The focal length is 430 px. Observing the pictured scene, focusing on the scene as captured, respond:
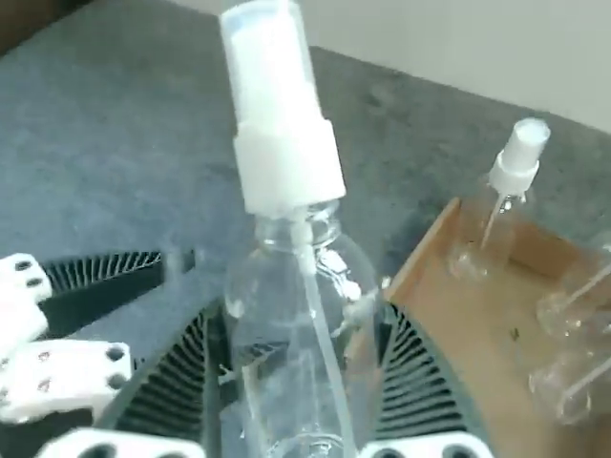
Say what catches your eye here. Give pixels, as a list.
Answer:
- clear bottle [287, 278]

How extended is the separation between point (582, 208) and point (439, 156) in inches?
4.85

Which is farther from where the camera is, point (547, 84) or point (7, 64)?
point (7, 64)

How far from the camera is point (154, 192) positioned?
1.318 ft

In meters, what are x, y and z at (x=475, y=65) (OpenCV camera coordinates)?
(0.154, -0.158, 0.415)

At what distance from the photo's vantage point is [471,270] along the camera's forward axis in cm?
31.2

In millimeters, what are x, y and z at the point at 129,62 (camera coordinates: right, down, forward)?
(-224, -201, 520)

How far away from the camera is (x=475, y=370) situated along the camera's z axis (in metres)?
0.287

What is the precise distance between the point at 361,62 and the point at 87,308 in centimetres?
40.6

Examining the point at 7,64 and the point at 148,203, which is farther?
the point at 7,64

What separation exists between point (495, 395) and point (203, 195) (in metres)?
0.283

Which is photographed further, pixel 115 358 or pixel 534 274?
pixel 534 274

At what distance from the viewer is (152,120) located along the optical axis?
0.458 meters

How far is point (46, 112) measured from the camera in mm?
483

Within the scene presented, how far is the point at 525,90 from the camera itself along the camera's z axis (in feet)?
1.335

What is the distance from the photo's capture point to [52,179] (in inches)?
16.62

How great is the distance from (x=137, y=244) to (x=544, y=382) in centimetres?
32.5

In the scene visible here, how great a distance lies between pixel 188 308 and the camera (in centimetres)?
33.2
